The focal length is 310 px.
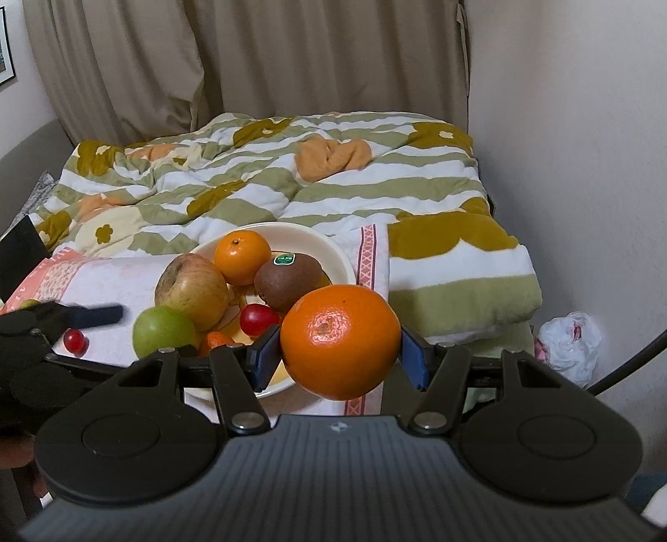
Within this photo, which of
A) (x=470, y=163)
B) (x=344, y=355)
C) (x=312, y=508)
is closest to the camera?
(x=312, y=508)

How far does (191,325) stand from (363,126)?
3.262 feet

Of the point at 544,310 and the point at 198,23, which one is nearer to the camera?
the point at 544,310

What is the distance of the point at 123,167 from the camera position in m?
0.941

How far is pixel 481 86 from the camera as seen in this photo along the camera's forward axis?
0.901 meters

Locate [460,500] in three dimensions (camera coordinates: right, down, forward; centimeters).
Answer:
(1.9, 3.8, 3.5)

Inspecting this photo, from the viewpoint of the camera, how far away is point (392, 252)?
482 millimetres

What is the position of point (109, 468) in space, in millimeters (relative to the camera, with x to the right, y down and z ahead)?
(-40, 37, 34)

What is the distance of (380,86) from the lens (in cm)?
120.4

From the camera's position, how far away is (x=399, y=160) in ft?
2.658

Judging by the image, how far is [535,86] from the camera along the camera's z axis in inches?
22.30

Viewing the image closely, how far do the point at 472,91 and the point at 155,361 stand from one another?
1.272 meters

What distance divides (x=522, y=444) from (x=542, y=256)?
79.3 centimetres

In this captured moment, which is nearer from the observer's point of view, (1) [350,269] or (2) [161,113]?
(1) [350,269]

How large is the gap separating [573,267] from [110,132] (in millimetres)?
1995

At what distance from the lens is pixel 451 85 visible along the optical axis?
1.086m

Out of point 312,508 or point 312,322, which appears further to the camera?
point 312,322

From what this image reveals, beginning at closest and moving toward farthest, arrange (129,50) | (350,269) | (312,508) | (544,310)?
(312,508) < (350,269) < (544,310) < (129,50)

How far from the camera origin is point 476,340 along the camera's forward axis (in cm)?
44.2

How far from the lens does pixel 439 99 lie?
3.935ft

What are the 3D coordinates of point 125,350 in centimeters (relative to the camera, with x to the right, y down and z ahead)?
(-22.7, 10.1, 26.6)

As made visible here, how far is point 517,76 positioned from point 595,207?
44.4cm

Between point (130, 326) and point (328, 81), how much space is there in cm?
124.4
